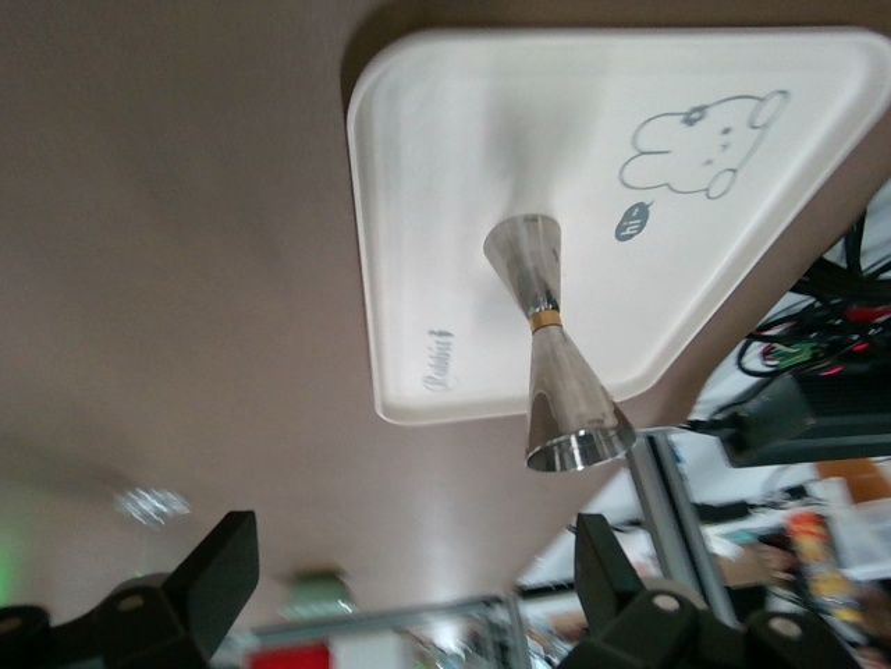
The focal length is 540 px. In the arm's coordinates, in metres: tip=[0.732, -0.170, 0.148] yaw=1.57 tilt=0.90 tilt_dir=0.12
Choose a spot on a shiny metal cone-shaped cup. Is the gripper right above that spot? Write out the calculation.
Shiny metal cone-shaped cup: at (579, 428)
Where the gripper would land: (373, 209)
Offset right in the picture ≈ 0.066 m
Offset up in the picture ≈ -0.018 m
Picture right, in the arm's axes = (cos(yaw), sin(yaw)) = (cos(1.57), sin(1.57)) = (0.001, 1.000)
Picture up, in the arm's axes = (-sin(yaw), cos(yaw)) = (-1.000, 0.001)
Move = offset right × picture right + offset up × picture up = 0.066 × (0.001, 1.000) + (-0.018) × (-1.000, 0.001) = (0.018, 0.066) m
New position = tip + move = (0.732, -0.170) + (0.018, 0.066) = (0.750, -0.104) m
Length of the move = √(0.018² + 0.066²) = 0.068 m
Lined up (within 0.02 m)? 0.068 ≥ 0.02, so no
